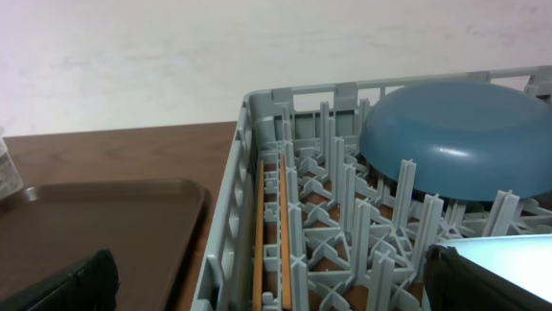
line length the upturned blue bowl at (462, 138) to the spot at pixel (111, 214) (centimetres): 40.7
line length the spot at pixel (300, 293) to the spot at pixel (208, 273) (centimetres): 6.3
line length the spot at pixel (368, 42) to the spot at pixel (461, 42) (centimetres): 15.4
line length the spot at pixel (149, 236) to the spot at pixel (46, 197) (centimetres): 20.9
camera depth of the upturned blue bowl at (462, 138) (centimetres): 29.0
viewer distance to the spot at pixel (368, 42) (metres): 0.537
